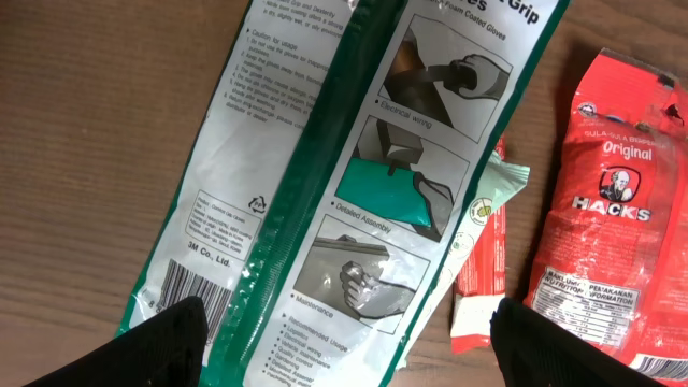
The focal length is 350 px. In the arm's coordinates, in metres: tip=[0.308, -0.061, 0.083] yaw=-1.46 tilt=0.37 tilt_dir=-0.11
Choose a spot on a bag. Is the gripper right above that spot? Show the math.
Bag: pixel (290, 242)
Going straight down, the gripper lands at: (333, 260)
Error right in the image ~ -0.018 m
Error up in the image ~ 0.007 m
Image right, in the arm's axes = (cos(yaw), sin(yaw)) = (cos(-1.46), sin(-1.46)) = (0.111, -0.994)
Image up, in the arm's axes = (-sin(yaw), cos(yaw)) = (0.994, 0.111)
Move = error right * image right + error up * image up = -0.018 * (0.111, -0.994) + 0.007 * (0.994, 0.111) = (0.005, 0.019) m
Target = tip + move = (0.308, -0.061) + (0.005, 0.019) = (0.313, -0.042) m
Distance to move = sqrt(0.005**2 + 0.019**2) = 0.01965 m
Lined up (within 0.02 m)? 0.01965 < 0.02, so yes
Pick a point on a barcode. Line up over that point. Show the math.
Barcode: pixel (185, 284)
Going straight down, the gripper lands at: (333, 260)
Error right in the image ~ -0.068 m
Error up in the image ~ -0.016 m
Image right, in the arm's axes = (cos(yaw), sin(yaw)) = (cos(-1.46), sin(-1.46)) = (0.111, -0.994)
Image up, in the arm's axes = (-sin(yaw), cos(yaw)) = (0.994, 0.111)
Move = error right * image right + error up * image up = -0.068 * (0.111, -0.994) + (-0.016) * (0.994, 0.111) = (-0.023, 0.066) m
Target = tip + move = (0.308, -0.061) + (-0.023, 0.066) = (0.285, 0.005) m
Distance to move = sqrt((-0.023)**2 + 0.066**2) = 0.070 m
Already lined up (within 0.02 m)? 0.070 >= 0.02, so no
